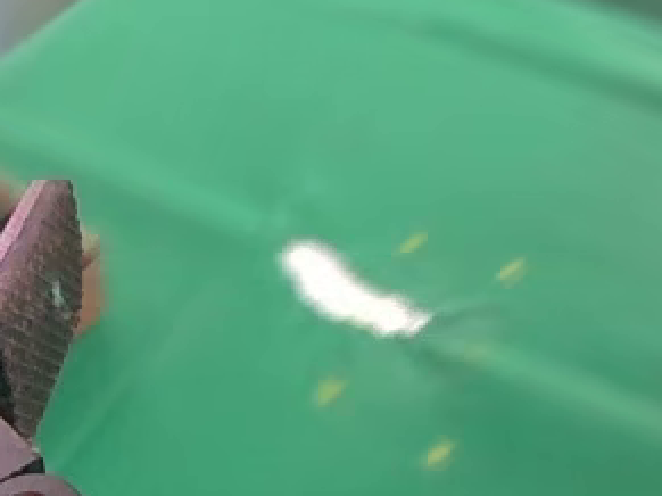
[INFO] the spot at pixel 449,67 vs the spot at pixel 187,219 closest: the spot at pixel 187,219
[INFO] closer to viewer the spot at pixel 490,51 vs the spot at pixel 183,199: the spot at pixel 183,199
[INFO] the spot at pixel 588,417 camera depth: 545 millimetres
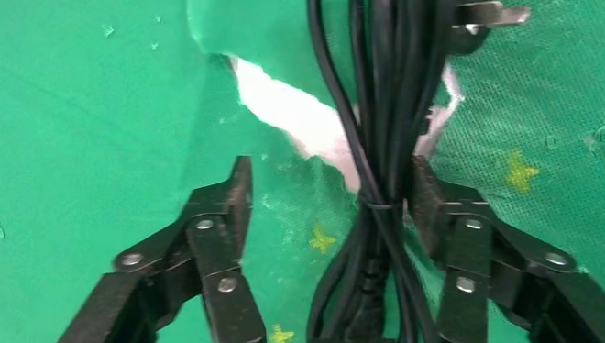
[INFO] closer to viewer the spot at pixel 114,174 vs the spot at pixel 184,36: the spot at pixel 184,36
[INFO] the spot at pixel 261,264 camera depth: 218 millimetres
